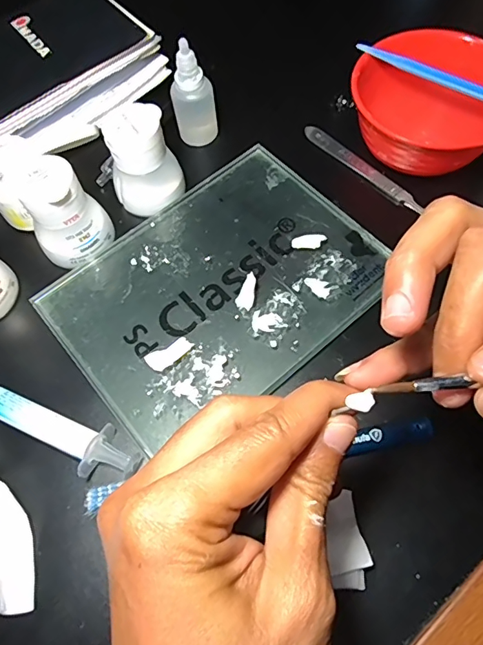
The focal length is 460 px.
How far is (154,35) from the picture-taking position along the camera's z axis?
0.359 metres

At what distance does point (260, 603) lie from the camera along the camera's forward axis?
133 mm

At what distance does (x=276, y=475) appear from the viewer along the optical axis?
14.5cm

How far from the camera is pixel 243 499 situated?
0.140 m

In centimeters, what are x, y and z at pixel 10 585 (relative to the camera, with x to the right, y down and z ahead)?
(-11.8, 13.4, 23.3)

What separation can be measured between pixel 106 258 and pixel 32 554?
0.600 feet

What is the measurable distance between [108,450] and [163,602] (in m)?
0.140

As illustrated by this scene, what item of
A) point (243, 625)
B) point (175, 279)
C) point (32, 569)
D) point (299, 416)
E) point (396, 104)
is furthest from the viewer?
point (396, 104)

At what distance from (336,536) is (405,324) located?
144 millimetres

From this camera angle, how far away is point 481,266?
0.144 m

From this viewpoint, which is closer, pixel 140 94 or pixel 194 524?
pixel 194 524

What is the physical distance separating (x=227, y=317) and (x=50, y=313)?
11.7cm

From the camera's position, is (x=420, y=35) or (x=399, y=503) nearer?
(x=399, y=503)

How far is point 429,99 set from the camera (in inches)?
13.48

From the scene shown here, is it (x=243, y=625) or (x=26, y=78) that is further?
(x=26, y=78)

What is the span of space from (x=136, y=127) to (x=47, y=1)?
218mm

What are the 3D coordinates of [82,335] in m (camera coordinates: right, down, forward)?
(-0.102, 0.008, 0.293)

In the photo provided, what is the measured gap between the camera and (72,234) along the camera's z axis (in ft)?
0.971

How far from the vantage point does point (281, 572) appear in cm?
14.0

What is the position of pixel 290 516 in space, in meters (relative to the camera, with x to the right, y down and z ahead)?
(0.016, 0.064, 0.152)

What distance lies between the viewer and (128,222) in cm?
33.9

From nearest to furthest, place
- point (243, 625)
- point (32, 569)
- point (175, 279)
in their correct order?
point (243, 625), point (32, 569), point (175, 279)

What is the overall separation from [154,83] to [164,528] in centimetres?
35.8
